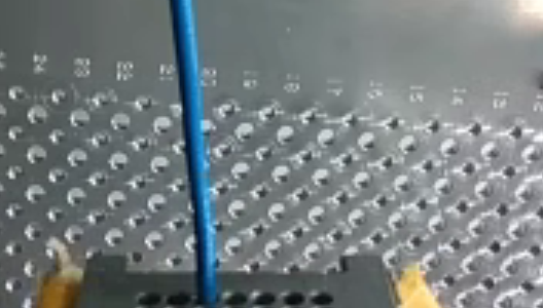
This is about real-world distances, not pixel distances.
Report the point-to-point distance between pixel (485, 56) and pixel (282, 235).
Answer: Around 13.0 cm, point to point.
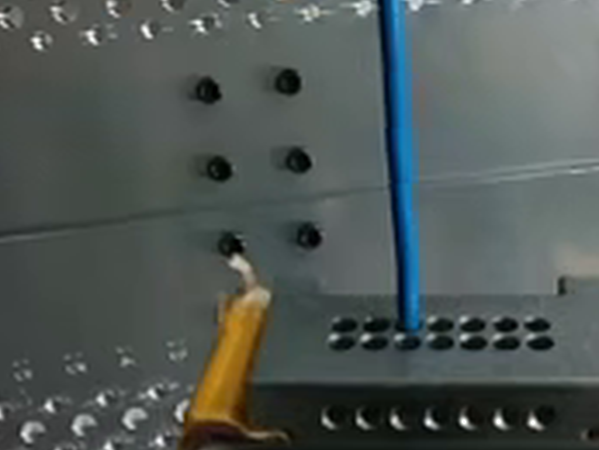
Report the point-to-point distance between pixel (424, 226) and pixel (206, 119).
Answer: Around 9.3 cm, point to point.
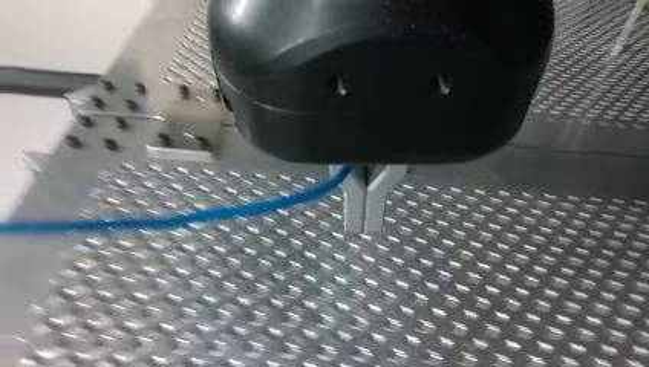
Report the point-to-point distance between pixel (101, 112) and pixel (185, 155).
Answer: Around 9.9 cm, point to point.
